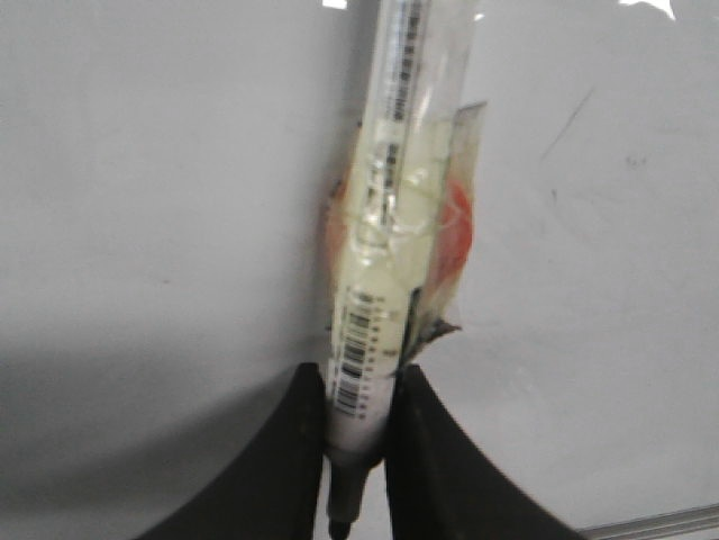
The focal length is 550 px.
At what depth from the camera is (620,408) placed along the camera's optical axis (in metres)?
0.155

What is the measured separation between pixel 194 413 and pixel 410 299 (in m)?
0.064

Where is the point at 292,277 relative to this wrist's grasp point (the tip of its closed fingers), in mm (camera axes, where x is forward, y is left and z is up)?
(2, 14, 27)

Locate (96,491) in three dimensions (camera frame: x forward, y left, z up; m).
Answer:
(0.132, 0.062, -0.057)

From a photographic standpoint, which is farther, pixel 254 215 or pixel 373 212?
pixel 254 215

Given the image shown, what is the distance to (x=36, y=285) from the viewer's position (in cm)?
10.9

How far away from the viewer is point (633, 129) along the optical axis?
0.120m

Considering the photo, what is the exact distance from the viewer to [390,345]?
0.318 feet

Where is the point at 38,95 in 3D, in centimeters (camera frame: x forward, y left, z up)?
(9.5, 5.5, 2.6)

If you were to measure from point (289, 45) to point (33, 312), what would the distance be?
7.2 cm

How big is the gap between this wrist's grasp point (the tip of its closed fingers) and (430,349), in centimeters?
2.6

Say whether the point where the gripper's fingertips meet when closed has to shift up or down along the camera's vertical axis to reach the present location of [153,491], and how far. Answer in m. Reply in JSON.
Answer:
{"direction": "down", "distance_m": 0.026}

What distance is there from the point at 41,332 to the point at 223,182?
1.91 inches

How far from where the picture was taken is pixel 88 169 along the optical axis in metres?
0.102

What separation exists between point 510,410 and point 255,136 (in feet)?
0.318

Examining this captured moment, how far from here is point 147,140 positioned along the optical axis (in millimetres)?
102

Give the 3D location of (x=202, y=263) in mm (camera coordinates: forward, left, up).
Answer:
(113, 32, -3)

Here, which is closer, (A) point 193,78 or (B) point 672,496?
(A) point 193,78

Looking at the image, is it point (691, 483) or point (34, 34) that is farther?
point (691, 483)

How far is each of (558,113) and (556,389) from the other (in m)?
0.074

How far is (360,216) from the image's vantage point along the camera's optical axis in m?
0.091

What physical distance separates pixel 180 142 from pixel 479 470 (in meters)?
0.075

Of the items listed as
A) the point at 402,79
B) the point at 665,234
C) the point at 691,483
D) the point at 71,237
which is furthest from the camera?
the point at 691,483

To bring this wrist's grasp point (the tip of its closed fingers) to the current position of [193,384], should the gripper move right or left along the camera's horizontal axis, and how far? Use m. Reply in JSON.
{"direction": "left", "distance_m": 0.037}

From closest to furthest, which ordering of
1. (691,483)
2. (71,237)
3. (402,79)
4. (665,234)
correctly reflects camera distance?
(402,79) < (71,237) < (665,234) < (691,483)

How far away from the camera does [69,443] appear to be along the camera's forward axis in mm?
125

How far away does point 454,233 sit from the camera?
105 millimetres
